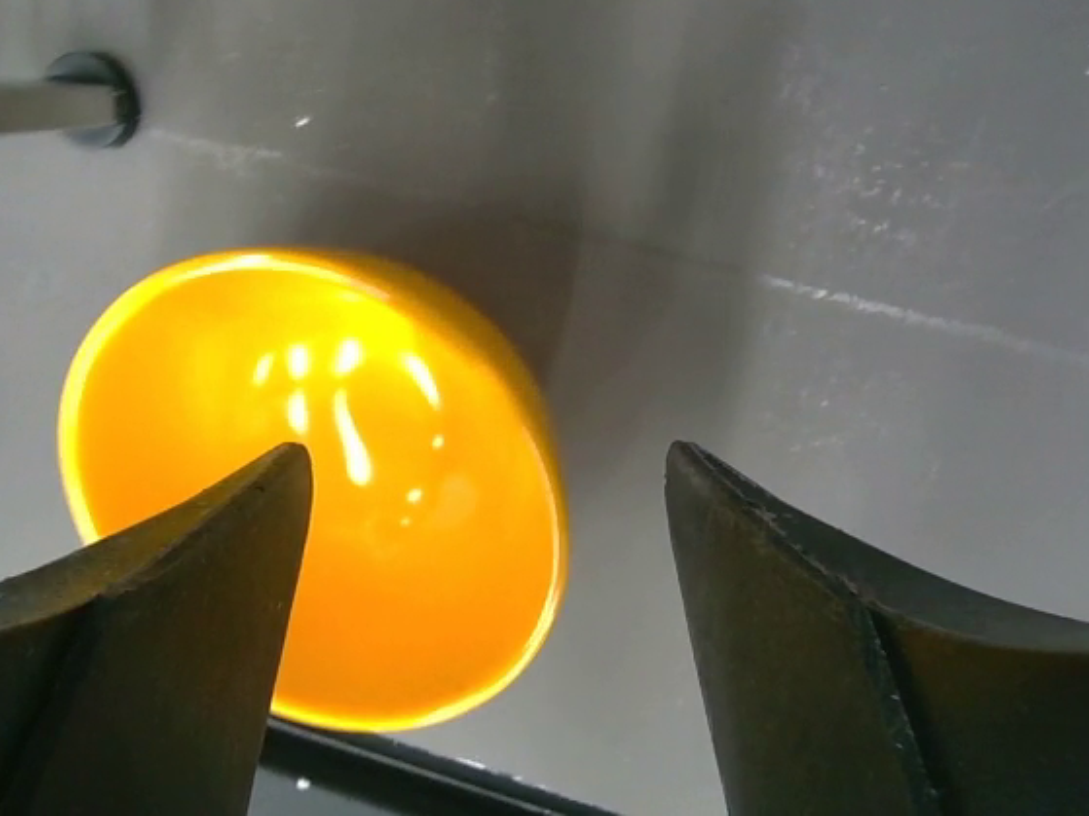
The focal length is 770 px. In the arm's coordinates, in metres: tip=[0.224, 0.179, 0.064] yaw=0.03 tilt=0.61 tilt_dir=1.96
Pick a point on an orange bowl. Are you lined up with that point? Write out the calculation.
Orange bowl: at (240, 353)
Spot straight below the gripper: (535, 376)
Offset right in the picture ≈ -0.069 m
Offset up in the picture ≈ 0.008 m
Picture right, in the arm's axes = (cos(yaw), sin(yaw)) = (cos(0.03), sin(0.03)) = (1.000, 0.030)
Picture up, in the arm's axes = (-sin(yaw), cos(yaw)) = (-0.030, 1.000)
Move = offset right * picture right + offset up * picture up = -0.069 * (1.000, 0.030) + 0.008 * (-0.030, 1.000) = (-0.069, 0.006) m
New position = tip + move = (0.224, 0.179) + (-0.069, 0.006) = (0.155, 0.185) m
Distance to move = sqrt((-0.069)^2 + 0.006^2) = 0.069 m
Lined up (within 0.02 m)? 0.069 >= 0.02, so no
